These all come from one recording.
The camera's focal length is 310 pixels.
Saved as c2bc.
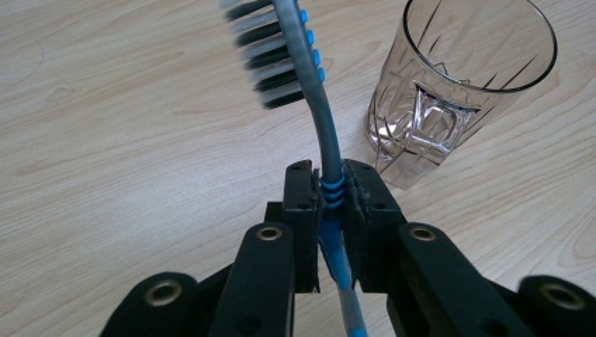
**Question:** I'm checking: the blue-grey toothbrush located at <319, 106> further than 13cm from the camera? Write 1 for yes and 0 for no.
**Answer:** 0

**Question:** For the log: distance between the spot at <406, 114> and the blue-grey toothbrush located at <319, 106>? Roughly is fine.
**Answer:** 10cm

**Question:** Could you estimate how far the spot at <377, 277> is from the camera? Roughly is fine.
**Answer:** 8cm

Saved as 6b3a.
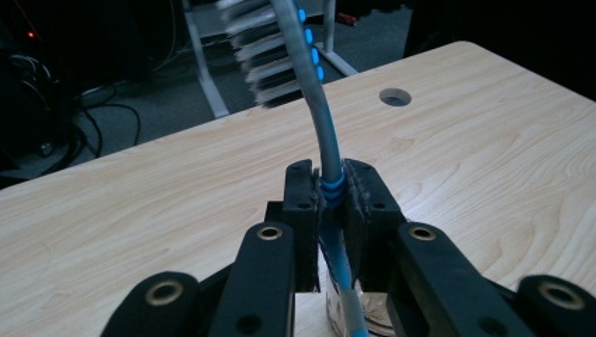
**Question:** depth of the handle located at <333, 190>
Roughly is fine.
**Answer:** 10cm

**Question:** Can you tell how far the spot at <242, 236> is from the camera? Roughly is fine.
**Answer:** 32cm

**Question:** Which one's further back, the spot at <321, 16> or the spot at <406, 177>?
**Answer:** The spot at <321, 16>

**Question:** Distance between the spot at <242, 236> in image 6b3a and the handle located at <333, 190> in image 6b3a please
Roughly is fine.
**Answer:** 24cm

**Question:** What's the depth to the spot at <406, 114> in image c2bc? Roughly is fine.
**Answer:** 17cm

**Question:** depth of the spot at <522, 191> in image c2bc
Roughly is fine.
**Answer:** 23cm

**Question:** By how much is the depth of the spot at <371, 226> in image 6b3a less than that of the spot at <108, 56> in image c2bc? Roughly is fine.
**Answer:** 18cm

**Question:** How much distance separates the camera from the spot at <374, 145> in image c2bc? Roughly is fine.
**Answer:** 23cm

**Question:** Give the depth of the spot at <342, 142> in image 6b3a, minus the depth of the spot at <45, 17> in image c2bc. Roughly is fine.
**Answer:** 14cm

